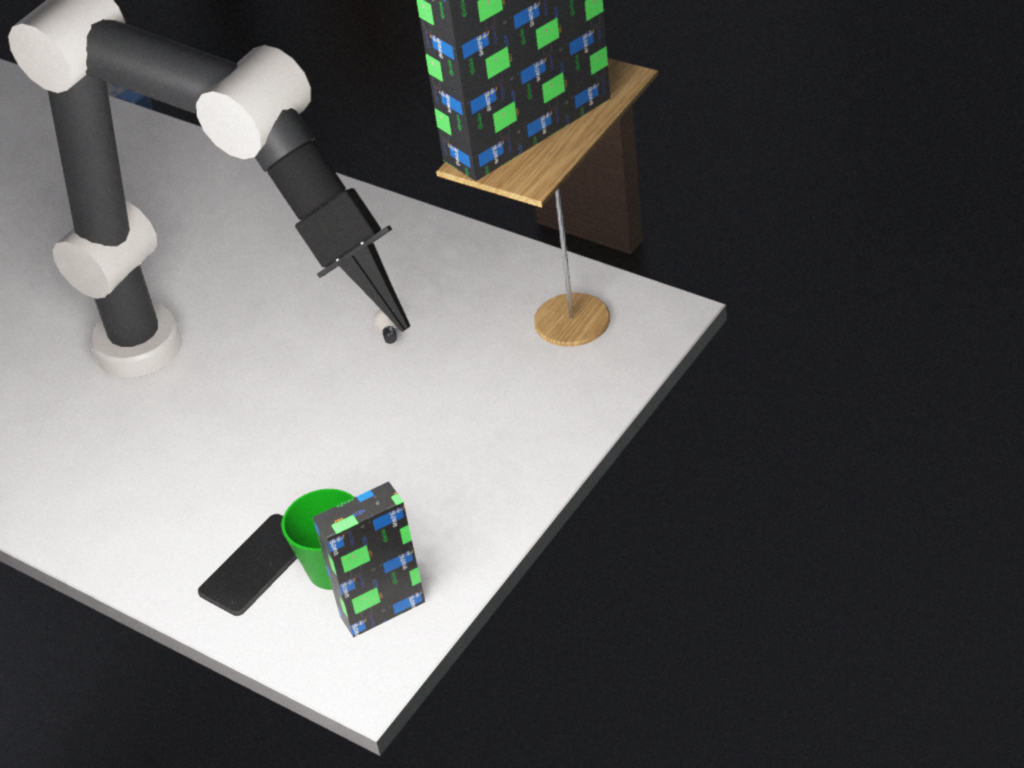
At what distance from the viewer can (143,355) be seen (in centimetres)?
236.4

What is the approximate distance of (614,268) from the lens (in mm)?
2439

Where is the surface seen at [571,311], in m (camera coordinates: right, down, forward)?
(0.075, -0.092, 2.358)

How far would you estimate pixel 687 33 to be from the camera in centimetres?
439.2

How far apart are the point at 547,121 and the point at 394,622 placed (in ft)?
1.936

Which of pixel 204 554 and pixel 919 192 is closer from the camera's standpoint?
pixel 204 554

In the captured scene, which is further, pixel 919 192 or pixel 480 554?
pixel 919 192

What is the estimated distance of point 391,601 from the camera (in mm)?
2038

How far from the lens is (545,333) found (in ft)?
7.715

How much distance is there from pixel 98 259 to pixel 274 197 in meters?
0.428

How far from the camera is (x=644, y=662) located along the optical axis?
10.152 feet

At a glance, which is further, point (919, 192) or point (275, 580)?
point (919, 192)

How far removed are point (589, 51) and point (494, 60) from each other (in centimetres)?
14.6

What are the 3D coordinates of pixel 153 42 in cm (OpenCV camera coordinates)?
(-39.1, -37.3, 203.0)

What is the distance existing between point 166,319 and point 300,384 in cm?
20.9

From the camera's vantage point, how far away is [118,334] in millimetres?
2363

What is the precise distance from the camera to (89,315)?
2.484 meters
